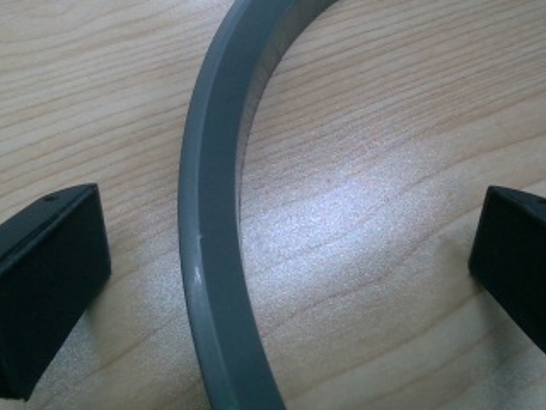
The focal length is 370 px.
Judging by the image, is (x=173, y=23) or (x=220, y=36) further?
(x=173, y=23)

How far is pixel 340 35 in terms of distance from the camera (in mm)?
129

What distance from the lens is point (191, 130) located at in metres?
0.082

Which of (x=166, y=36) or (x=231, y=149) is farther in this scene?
(x=166, y=36)

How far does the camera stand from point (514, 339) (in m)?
0.091

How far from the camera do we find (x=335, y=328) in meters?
0.091

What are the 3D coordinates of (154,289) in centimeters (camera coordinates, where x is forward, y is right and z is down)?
(9.3, -3.0, 2.1)

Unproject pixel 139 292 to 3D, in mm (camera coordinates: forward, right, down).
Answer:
(92, -34, 22)

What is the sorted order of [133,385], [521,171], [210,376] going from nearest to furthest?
[210,376], [133,385], [521,171]

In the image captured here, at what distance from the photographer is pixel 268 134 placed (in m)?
0.112

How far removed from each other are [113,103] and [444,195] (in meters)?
0.103

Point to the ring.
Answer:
(215,231)

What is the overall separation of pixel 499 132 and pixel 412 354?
0.241ft

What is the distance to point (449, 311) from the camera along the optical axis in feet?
0.307

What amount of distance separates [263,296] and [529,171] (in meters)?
0.086

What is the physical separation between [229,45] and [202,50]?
0.113ft

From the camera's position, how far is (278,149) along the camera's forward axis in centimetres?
11.0

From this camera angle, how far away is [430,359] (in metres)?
0.089
